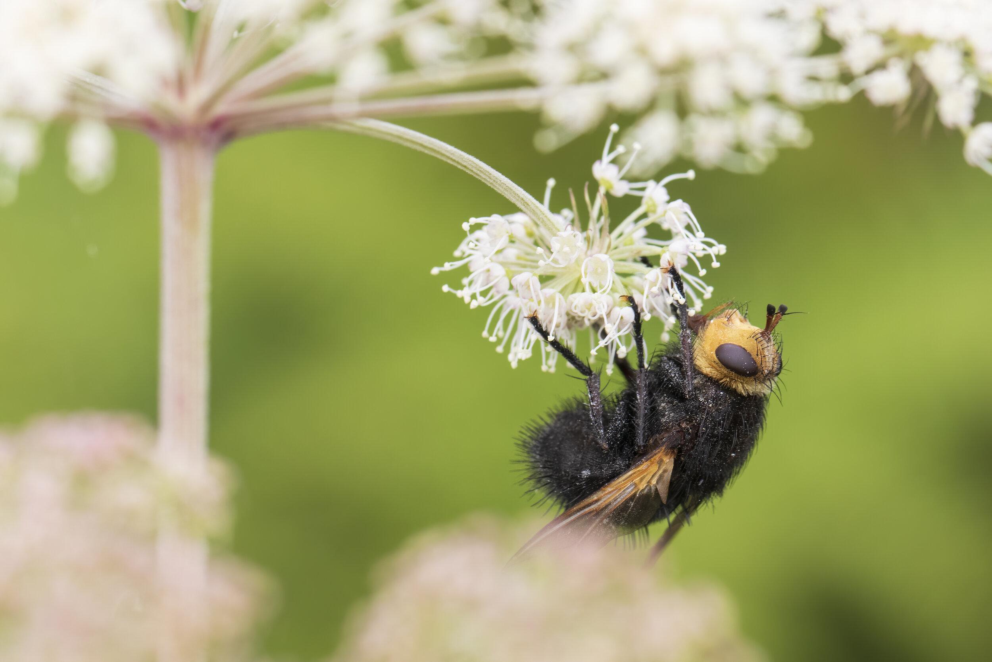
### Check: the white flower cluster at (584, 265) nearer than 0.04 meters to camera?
No.

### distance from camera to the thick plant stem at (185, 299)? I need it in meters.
Around 0.085 meters.

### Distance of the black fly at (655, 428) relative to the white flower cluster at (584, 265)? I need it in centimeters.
Around 1.5 centimeters.

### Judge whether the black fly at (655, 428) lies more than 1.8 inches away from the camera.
Yes.

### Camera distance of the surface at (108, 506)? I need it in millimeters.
Around 88 millimeters.

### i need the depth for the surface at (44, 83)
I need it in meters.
Around 0.072 meters.

